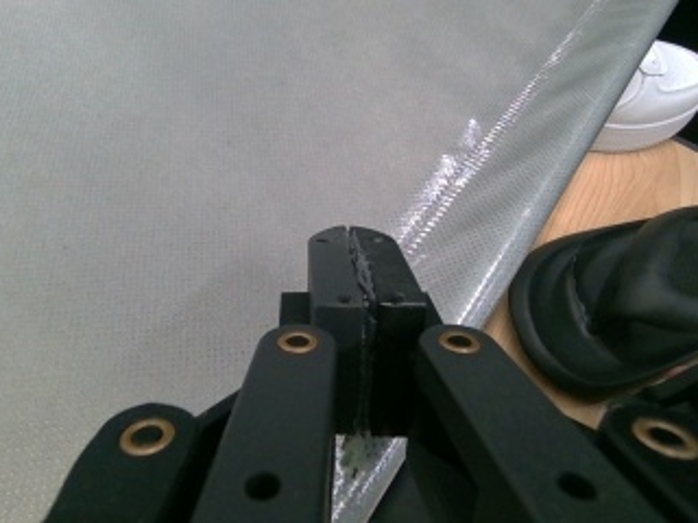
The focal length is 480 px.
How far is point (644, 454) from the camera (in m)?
0.052
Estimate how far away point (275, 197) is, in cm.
12.9
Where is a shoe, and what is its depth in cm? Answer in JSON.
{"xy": [666, 92], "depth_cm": 40.3}
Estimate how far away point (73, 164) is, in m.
0.127
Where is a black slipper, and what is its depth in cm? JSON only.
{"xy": [620, 288], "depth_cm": 30.5}
